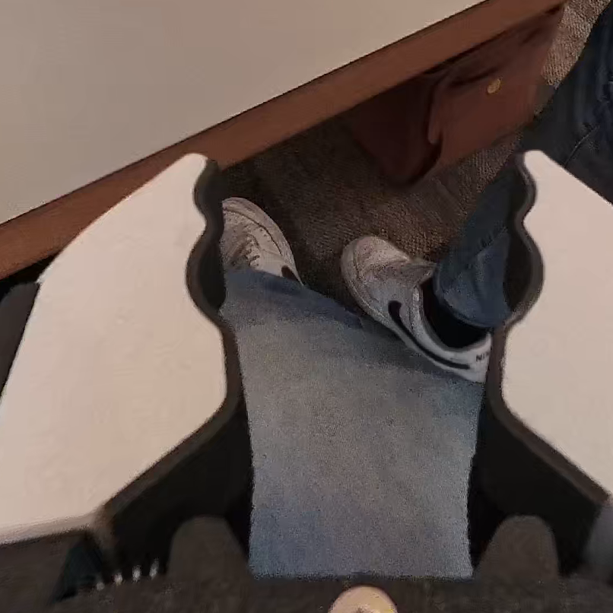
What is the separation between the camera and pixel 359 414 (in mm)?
306

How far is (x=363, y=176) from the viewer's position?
1025 mm

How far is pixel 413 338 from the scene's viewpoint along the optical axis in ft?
2.775

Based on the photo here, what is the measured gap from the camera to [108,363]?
8.2cm

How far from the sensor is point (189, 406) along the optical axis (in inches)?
3.01
